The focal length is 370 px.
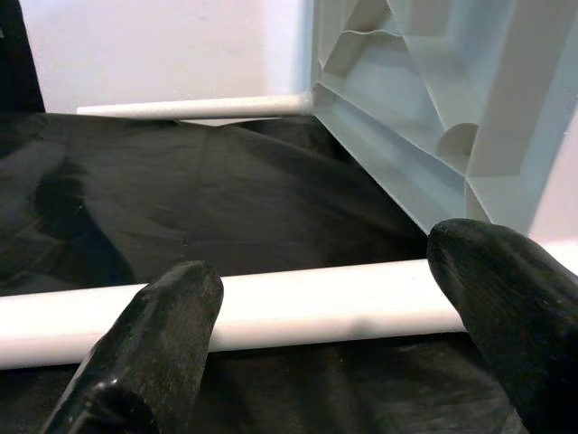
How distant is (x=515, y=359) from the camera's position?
69 millimetres

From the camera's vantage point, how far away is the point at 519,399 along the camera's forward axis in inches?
2.66

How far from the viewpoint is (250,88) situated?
1.808 feet

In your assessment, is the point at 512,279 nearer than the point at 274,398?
Yes

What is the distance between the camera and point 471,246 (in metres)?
0.081

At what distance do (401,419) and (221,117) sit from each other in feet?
1.293

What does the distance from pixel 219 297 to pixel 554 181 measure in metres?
0.137

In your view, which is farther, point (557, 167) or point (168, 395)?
point (557, 167)

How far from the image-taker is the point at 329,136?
0.422 meters

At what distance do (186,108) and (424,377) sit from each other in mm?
395

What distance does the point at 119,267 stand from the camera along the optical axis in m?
0.212

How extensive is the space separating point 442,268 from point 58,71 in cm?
58.6

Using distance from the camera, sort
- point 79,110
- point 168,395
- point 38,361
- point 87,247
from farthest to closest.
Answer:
point 79,110 > point 87,247 > point 38,361 > point 168,395

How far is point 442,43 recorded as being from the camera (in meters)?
0.227

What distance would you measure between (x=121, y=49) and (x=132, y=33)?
0.026m

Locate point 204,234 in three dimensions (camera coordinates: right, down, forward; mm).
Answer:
(-57, 15, 248)

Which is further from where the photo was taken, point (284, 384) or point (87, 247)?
point (87, 247)

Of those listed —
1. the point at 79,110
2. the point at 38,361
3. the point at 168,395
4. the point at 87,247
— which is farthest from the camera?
the point at 79,110

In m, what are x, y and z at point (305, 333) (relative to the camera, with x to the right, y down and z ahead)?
(0.006, 0.048, 0.145)

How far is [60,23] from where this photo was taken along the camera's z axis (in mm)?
489

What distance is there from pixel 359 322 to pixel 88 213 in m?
0.209

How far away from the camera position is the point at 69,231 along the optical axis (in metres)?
0.241

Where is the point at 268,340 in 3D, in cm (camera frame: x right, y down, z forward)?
(-0.8, 5.1, 14.6)
